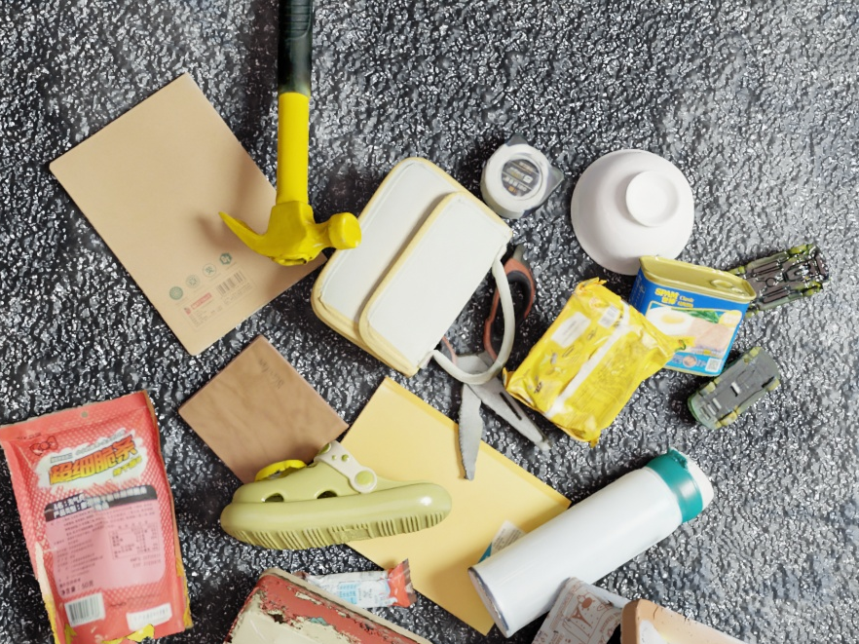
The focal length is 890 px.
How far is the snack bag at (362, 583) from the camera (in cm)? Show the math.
Opposite edges: (295, 574), (408, 562)
True size across the line of sight ~ 9.9 cm
Apparent size = sqrt((408 - 295)**2 + (574 - 562)**2) = 114 px
Depth = focal length * true size / apparent size = 890 * 9.9 / 114 = 77.3 cm
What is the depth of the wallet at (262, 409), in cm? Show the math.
Opposite edges: (226, 366), (312, 459)
True size across the line of sight ~ 11.2 cm
Apparent size = sqrt((312 - 226)**2 + (459 - 366)**2) = 127 px
Depth = focal length * true size / apparent size = 890 * 11.2 / 127 = 78.5 cm
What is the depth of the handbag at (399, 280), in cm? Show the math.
Opposite edges: (463, 186), (353, 343)
True size across the line of sight ~ 16.6 cm
Apparent size = sqrt((463 - 353)**2 + (343 - 186)**2) = 192 px
Depth = focal length * true size / apparent size = 890 * 16.6 / 192 = 76.9 cm
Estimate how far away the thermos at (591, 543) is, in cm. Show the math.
Opposite edges: (484, 607), (704, 473)
True size across the line of sight ~ 22.6 cm
Apparent size = sqrt((704 - 484)**2 + (607 - 473)**2) = 258 px
Depth = focal length * true size / apparent size = 890 * 22.6 / 258 = 78.0 cm
